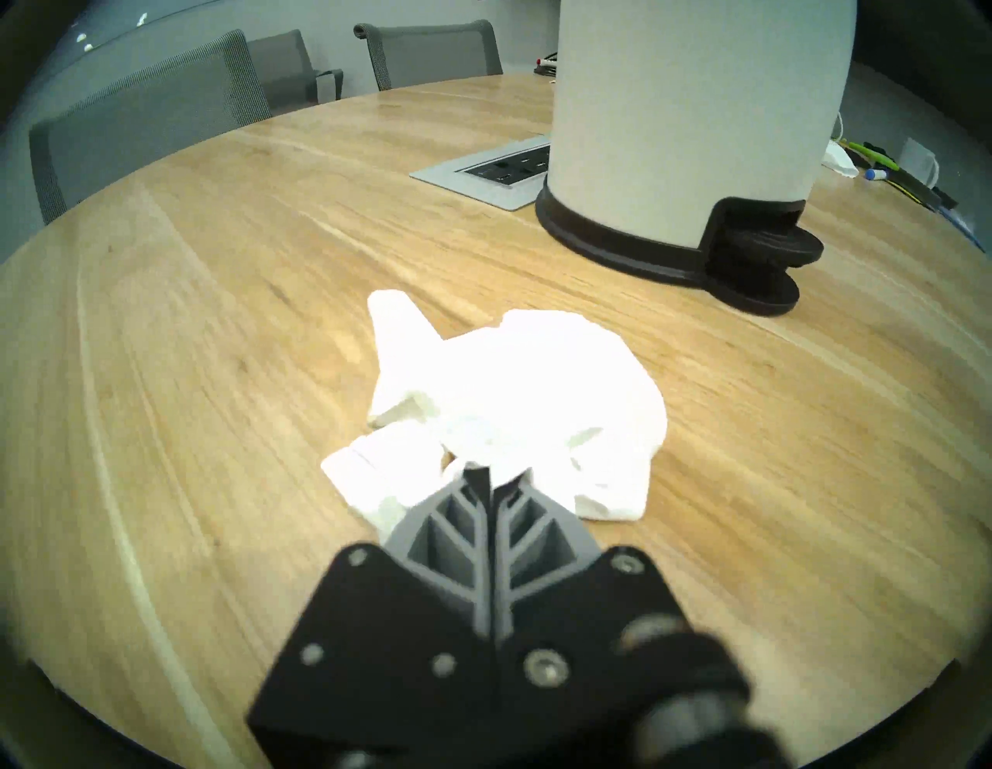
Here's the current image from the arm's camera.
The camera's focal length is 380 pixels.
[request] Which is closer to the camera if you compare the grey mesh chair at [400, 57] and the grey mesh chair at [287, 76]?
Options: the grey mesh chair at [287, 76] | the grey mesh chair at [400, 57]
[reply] the grey mesh chair at [400, 57]
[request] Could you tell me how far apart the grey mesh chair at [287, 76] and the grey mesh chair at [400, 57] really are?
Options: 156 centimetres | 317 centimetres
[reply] 156 centimetres
